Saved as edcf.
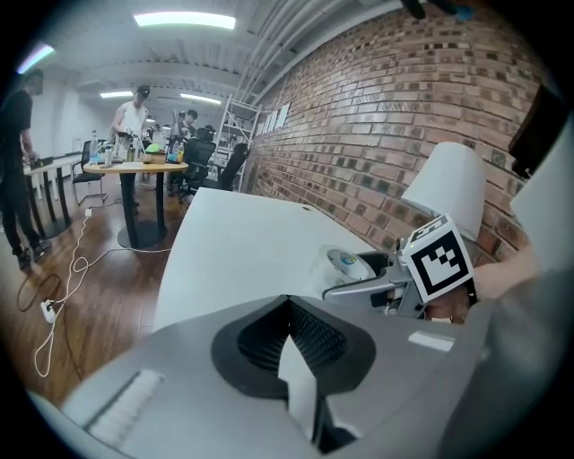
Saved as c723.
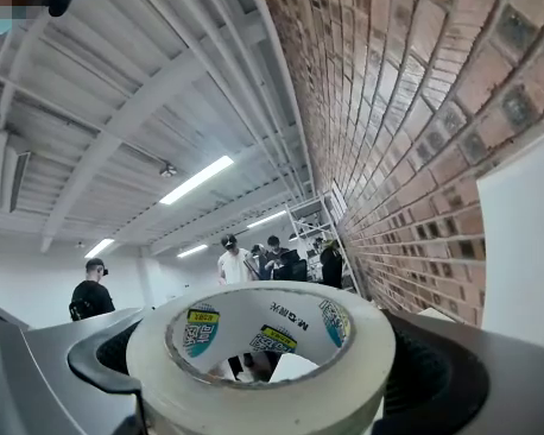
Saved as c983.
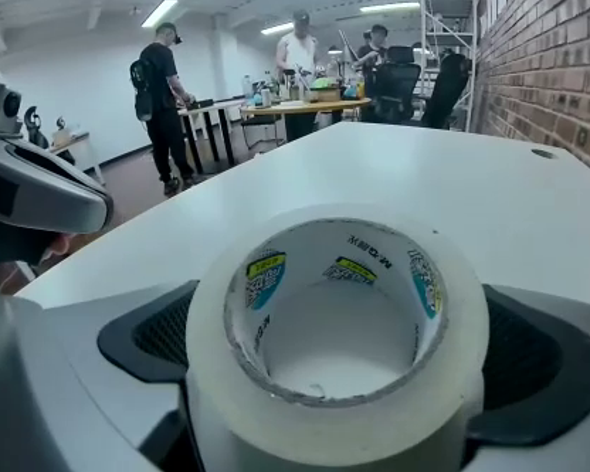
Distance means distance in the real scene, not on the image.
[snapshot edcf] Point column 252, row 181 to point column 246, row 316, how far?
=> 187.8 centimetres
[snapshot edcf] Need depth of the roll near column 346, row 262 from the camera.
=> 22.8 centimetres
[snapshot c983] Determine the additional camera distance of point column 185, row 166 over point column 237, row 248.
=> 180.7 centimetres
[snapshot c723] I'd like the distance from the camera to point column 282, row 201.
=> 424.6 centimetres
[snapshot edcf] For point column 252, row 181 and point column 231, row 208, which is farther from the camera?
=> point column 252, row 181
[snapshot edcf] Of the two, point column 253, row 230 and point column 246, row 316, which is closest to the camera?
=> point column 246, row 316
